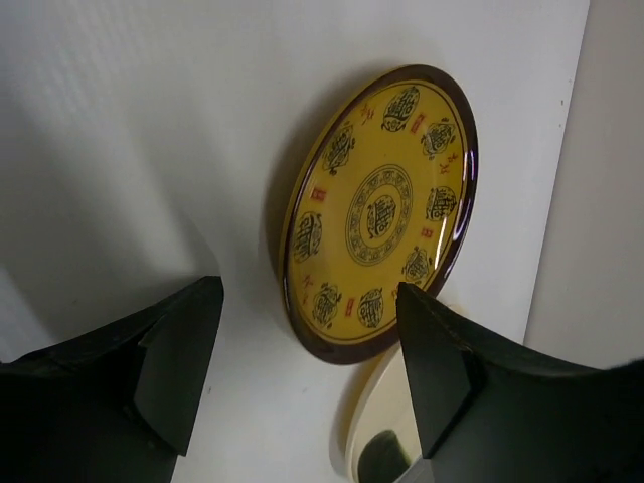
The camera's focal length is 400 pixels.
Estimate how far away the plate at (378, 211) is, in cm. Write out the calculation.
Physical size ≈ 14.6 cm
Edges: (326, 361), (430, 68)
Apparent size = √((430 - 326)² + (361 - 68)²) = 311 px
Distance = focal length × physical size / apparent size = 400 × 14.6 / 311 = 18.8 cm
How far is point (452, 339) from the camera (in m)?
0.088
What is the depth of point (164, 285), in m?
0.136
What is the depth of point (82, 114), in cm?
10.4
